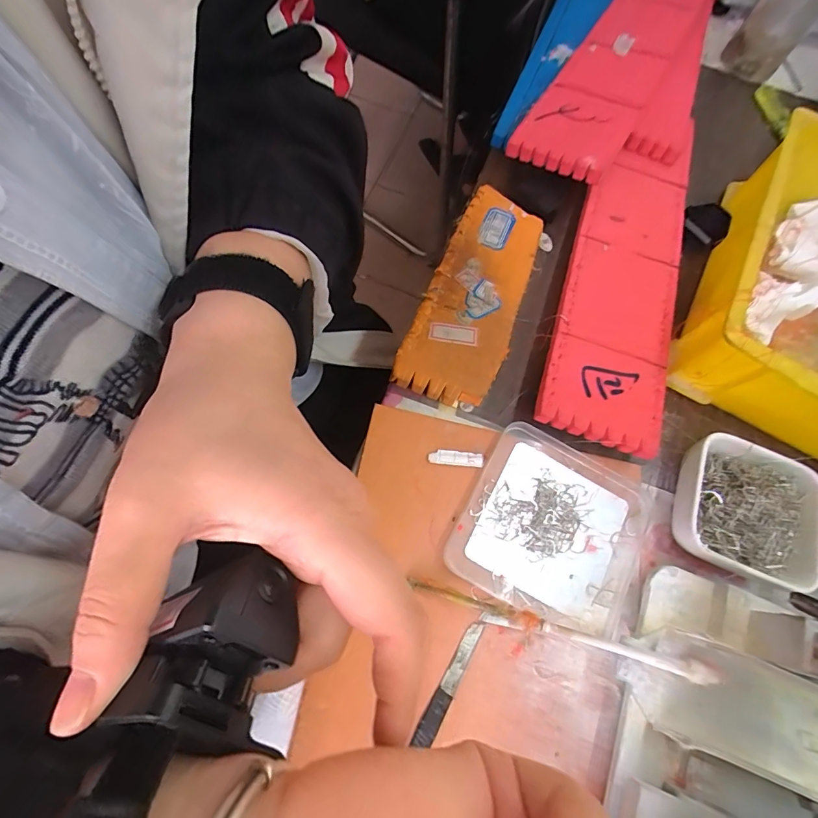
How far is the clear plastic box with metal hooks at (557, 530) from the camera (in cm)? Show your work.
Edges: (472, 491), (637, 575)
Real span: about 11.7 cm
Span in pixels = sqrt((637 - 472)^2 + (575 - 491)^2) = 185 px
Focal length: about 440 px
Distance = focal length * real span / span in pixels = 440 * 11.7 / 185 = 27.8 cm
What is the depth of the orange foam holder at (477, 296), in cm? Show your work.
Edges: (520, 208), (430, 398)
Real span: about 15.8 cm
Span in pixels = sqrt((520 - 430)^2 + (398 - 208)^2) = 210 px
Distance = focal length * real span / span in pixels = 440 * 15.8 / 210 = 33.1 cm
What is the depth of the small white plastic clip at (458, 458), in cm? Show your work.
Edges: (427, 456), (483, 461)
Real span: about 3.7 cm
Span in pixels = sqrt((483 - 427)^2 + (461 - 456)^2) = 56 px
Distance = focal length * real span / span in pixels = 440 * 3.7 / 56 = 29.1 cm
